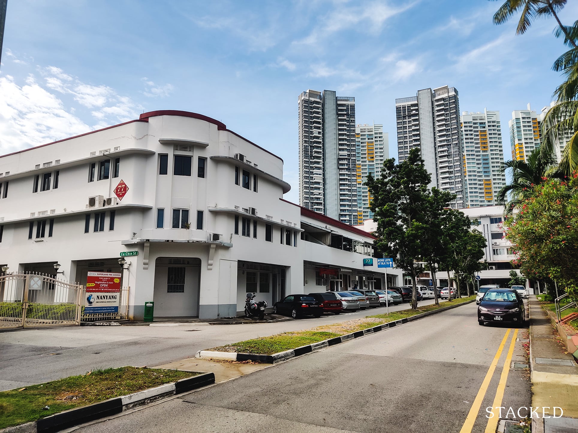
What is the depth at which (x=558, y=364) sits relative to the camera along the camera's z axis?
26.6 ft

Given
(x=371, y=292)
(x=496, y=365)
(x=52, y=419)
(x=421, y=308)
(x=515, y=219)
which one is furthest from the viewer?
(x=371, y=292)

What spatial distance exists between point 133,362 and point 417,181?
21.5 m

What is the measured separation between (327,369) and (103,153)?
21.0m

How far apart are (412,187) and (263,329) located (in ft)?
48.9

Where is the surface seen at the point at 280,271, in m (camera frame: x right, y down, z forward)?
(-0.66, 4.41, 31.80)

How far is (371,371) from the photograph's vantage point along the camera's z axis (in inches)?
313

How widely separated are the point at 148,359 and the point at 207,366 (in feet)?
6.56

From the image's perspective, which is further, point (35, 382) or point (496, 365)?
point (496, 365)

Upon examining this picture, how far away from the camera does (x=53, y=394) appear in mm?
5949

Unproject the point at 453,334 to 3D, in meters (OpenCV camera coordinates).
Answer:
(5.77, 4.16, 14.02)

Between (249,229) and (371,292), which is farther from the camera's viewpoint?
(371,292)

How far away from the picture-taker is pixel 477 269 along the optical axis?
160 feet

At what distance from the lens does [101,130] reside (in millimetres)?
24641

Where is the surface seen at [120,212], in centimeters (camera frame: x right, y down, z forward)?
(-994, -24, 2350)

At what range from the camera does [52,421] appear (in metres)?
4.85

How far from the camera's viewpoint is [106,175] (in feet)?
81.2

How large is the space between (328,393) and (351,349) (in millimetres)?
4782

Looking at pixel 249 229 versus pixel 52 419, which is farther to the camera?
pixel 249 229

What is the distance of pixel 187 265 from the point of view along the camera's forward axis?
24.3 meters

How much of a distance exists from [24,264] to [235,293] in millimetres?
16080

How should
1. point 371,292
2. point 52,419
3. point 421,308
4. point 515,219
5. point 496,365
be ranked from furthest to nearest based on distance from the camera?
1. point 371,292
2. point 421,308
3. point 515,219
4. point 496,365
5. point 52,419

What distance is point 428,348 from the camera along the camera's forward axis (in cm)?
1106
